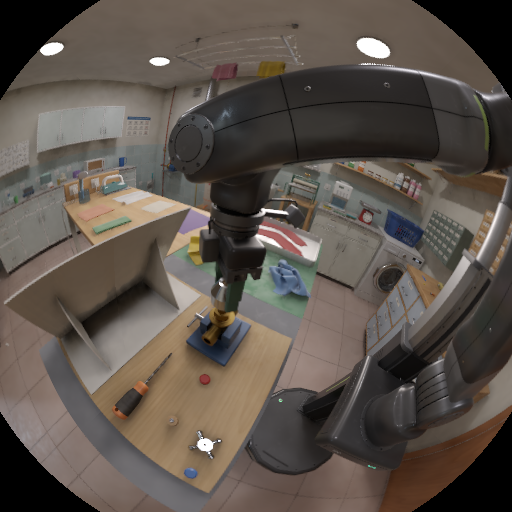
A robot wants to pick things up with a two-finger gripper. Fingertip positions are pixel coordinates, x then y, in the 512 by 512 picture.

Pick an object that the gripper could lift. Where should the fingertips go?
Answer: [[194, 379], [215, 379]]

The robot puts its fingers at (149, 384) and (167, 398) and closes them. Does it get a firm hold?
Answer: No

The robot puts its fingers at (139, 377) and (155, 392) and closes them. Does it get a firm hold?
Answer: Yes

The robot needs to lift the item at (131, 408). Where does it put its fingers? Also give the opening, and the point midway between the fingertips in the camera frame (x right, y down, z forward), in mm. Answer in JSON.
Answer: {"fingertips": [[139, 378], [154, 391]], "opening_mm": 46, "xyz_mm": [-226, 267, 258]}

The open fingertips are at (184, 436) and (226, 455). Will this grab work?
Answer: Yes

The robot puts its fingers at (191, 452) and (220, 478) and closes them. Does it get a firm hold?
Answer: No

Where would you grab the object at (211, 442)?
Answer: [[193, 429], [221, 456]]

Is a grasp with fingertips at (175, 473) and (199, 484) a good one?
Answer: No

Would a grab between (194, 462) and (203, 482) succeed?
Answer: No

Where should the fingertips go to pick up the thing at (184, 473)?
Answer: [[178, 467], [203, 478]]

